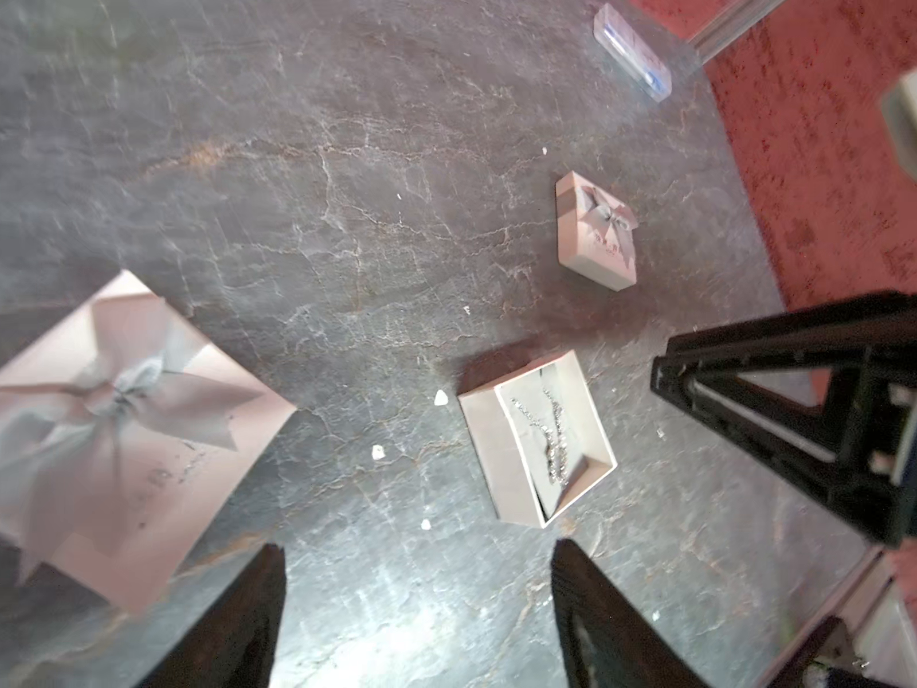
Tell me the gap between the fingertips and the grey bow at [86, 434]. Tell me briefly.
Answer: roughly 10.1cm
